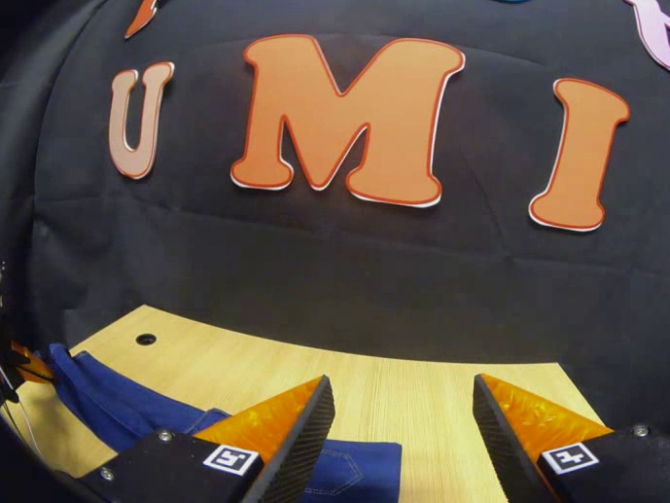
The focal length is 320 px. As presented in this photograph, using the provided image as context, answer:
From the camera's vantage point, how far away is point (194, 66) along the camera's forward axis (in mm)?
403

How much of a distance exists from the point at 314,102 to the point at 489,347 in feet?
1.96

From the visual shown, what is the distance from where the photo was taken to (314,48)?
36.0cm

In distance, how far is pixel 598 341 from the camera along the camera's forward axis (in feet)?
1.55

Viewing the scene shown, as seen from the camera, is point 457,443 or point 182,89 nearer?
point 457,443

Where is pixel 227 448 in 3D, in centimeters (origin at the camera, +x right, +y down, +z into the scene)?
(-4.0, 7.1, 7.7)

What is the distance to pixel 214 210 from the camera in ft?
1.70

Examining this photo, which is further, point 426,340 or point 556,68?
point 426,340

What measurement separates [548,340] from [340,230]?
0.49 metres

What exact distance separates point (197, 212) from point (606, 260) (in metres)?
0.75

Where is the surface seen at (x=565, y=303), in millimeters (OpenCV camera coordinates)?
(424, 114, 452)

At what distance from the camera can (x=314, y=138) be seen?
42.2 cm

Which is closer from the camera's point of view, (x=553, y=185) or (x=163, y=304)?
(x=553, y=185)

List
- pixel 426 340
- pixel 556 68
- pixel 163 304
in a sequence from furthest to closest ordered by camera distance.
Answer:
1. pixel 163 304
2. pixel 426 340
3. pixel 556 68

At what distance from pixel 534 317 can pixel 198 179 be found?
68.0 cm

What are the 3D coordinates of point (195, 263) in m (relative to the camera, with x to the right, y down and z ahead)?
(-0.288, 0.027, 0.589)

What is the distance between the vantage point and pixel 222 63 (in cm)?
39.4

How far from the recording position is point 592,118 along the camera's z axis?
29.8 cm

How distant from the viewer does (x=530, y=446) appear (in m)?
0.07

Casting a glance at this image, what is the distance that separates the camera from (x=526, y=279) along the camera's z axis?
1.478ft

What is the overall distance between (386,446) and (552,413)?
38.6 centimetres

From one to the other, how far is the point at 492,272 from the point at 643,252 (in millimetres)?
325

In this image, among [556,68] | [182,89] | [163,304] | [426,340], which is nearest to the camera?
[556,68]
